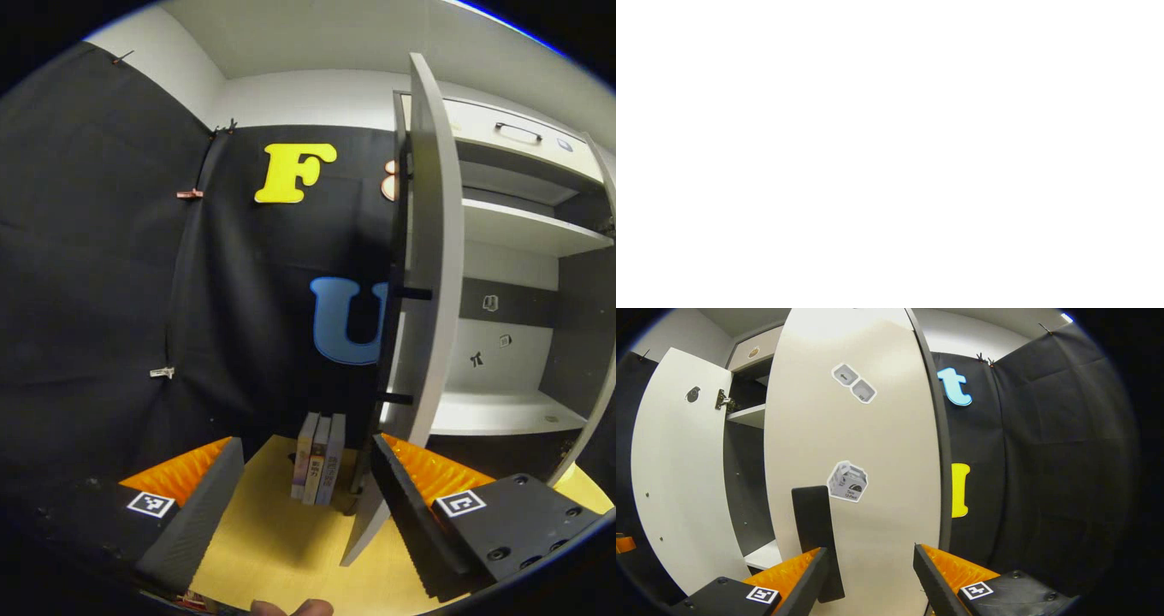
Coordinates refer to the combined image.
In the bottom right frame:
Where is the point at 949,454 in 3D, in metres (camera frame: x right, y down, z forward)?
(0.101, -0.015, 0.300)

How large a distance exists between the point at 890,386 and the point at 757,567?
56.4 cm

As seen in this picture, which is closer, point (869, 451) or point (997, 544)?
point (869, 451)

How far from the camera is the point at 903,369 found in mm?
289

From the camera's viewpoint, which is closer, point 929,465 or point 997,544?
point 929,465

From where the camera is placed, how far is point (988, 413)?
0.959m

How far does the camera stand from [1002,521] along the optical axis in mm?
934

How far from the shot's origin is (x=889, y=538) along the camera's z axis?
27.5 cm

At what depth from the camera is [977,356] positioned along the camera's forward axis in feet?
3.349

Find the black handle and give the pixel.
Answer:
(814, 531)

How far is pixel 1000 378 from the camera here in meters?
0.929

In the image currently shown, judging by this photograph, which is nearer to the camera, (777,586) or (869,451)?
(777,586)

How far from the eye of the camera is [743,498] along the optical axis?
1.219ft

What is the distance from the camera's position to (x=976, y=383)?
0.972 meters

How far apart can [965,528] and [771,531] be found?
0.957 metres

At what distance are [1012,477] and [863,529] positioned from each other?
986 millimetres

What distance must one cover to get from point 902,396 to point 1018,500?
0.970 meters

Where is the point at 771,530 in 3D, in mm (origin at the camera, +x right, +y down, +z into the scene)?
(-383, 257, 482)
